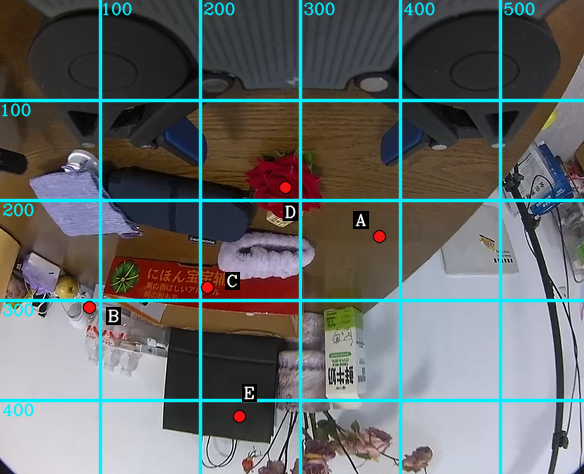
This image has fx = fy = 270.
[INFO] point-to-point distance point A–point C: 24.2 cm
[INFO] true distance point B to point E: 54.8 cm
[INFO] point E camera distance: 49.4 cm
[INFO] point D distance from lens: 19.5 cm
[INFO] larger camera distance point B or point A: Point B
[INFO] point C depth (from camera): 37.0 cm
